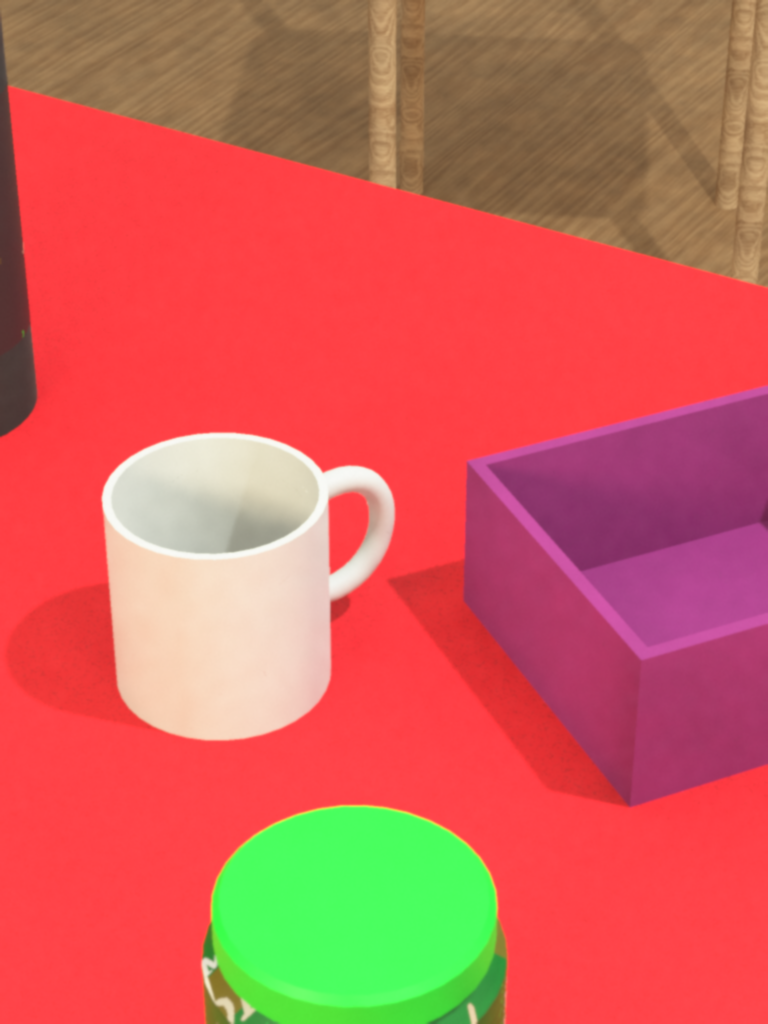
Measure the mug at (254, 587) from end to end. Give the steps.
Physical size ≈ 11.3 cm
Opposite edges: (242, 434), (266, 732)
Size in the image = √((266 − 242)² + (732 − 434)²) = 299 px
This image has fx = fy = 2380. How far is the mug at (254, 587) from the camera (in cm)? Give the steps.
Distance from the camera = focal length × physical size ÷ size in the image = 2380 × 11.3 ÷ 299 = 89.9 cm
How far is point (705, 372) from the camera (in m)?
1.10
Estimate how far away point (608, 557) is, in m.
0.97
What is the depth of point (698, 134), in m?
3.02
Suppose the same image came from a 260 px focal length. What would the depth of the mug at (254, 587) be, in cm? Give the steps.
Distance from the camera = focal length × physical size ÷ size in the image = 260 × 11.3 ÷ 299 = 9.8 cm
